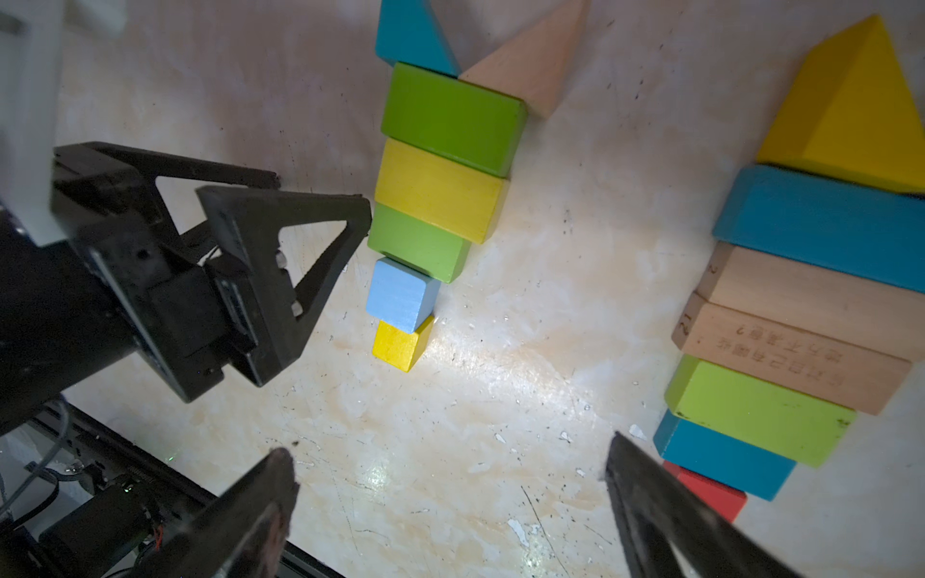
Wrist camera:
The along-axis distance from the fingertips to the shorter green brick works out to 9 cm.
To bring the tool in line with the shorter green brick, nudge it left.
